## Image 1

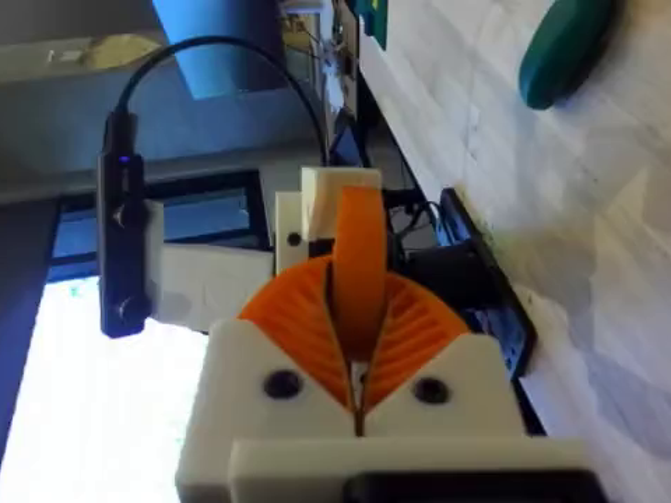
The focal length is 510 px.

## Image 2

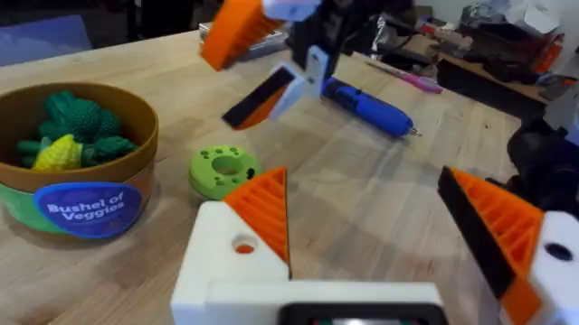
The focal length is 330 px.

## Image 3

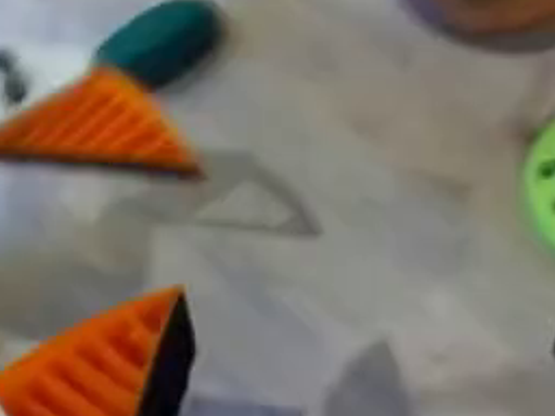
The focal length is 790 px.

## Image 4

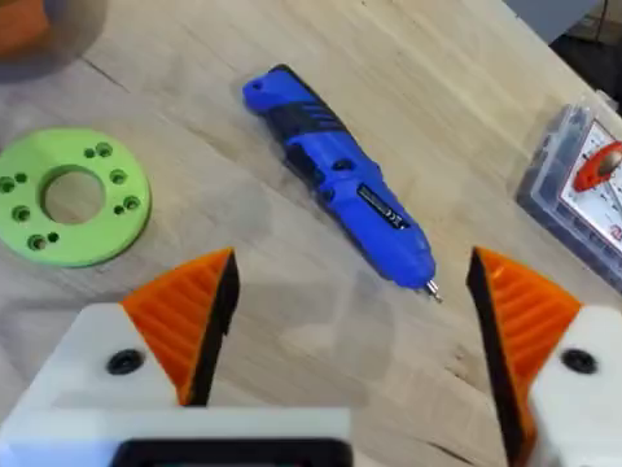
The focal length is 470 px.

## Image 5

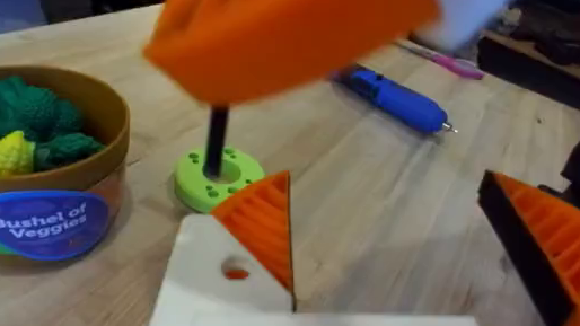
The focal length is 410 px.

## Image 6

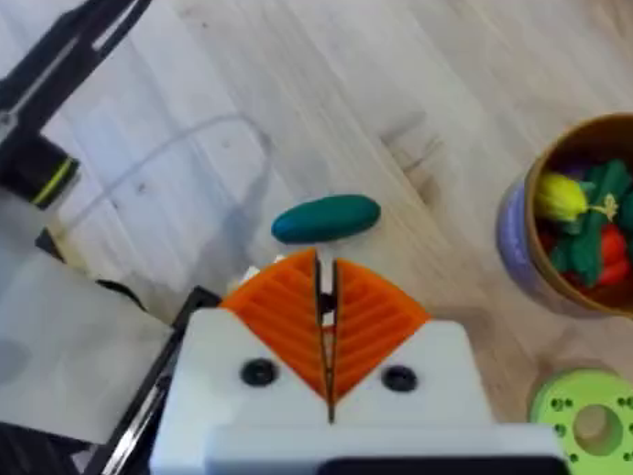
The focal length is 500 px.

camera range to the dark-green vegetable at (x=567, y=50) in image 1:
276 mm.
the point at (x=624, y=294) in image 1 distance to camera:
296 mm.
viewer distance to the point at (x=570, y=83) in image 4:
501 mm.
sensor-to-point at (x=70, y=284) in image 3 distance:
468 mm.
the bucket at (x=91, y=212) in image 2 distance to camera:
267 mm.
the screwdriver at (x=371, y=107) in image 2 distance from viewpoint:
598 mm.
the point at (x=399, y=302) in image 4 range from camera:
398 mm.
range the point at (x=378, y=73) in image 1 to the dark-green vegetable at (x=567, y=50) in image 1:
601 mm.
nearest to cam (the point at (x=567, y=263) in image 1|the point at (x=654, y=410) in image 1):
The point at (x=654, y=410) in image 1.
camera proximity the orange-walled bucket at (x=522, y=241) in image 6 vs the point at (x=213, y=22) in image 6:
The orange-walled bucket at (x=522, y=241) in image 6.
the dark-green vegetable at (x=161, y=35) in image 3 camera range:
446 mm.
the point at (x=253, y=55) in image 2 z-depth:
732 mm.
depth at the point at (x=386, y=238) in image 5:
408 mm.
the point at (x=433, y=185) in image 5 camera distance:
501 mm.
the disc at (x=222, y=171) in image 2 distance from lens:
414 mm.
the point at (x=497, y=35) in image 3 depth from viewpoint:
432 mm.
